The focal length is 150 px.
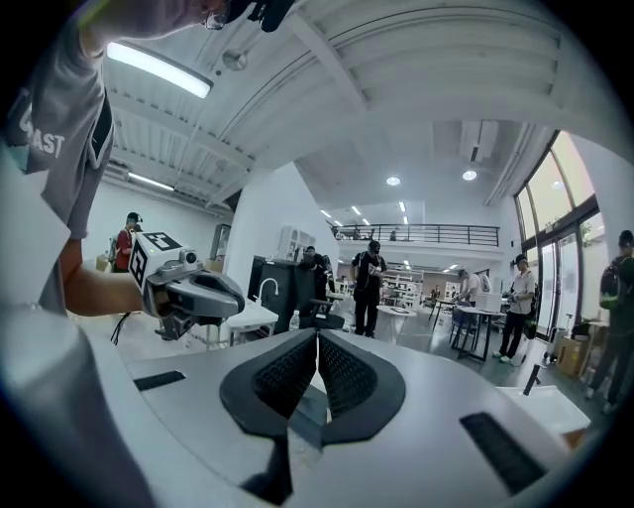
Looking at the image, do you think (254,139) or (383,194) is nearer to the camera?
(254,139)

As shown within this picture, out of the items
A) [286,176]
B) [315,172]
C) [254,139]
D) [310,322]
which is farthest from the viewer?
[315,172]

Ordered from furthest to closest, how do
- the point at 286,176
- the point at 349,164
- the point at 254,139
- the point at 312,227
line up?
the point at 349,164 > the point at 312,227 > the point at 286,176 > the point at 254,139

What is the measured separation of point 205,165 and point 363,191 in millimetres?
6331

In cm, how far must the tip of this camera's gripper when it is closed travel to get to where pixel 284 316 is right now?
179.8

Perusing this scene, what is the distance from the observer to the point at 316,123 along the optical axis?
4.103ft

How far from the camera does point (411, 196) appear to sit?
19.590 ft

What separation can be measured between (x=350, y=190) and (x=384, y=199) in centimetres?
177.3

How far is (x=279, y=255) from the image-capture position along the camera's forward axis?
10.629ft

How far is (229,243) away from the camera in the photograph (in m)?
2.400

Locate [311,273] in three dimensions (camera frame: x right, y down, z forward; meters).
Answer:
(-0.090, 0.239, 1.927)

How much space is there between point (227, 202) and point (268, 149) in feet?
7.478

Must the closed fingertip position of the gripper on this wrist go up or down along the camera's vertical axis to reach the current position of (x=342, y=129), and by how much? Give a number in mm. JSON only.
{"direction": "up", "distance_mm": 1250}

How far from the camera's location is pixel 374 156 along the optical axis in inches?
177.03

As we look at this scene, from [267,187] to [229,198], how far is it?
2.051 meters

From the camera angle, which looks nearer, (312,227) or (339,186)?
(312,227)

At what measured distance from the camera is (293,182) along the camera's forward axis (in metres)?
3.405

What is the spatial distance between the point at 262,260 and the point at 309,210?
2467 millimetres

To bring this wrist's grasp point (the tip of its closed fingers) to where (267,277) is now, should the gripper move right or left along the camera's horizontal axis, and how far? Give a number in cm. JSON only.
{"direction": "left", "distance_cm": 65.7}

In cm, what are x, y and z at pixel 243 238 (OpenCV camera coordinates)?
(-95.2, -20.8, 176.6)

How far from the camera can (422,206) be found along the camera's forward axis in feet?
20.754

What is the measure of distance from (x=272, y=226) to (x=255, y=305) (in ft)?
6.374

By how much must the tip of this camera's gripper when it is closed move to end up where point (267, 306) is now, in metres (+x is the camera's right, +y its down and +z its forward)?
(-0.634, 0.595, 1.681)

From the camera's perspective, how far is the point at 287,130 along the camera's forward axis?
1466 millimetres

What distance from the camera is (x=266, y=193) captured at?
6.373ft

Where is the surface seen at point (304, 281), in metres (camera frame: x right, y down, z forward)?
(-0.161, 0.305, 1.710)

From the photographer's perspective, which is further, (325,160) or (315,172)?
(315,172)
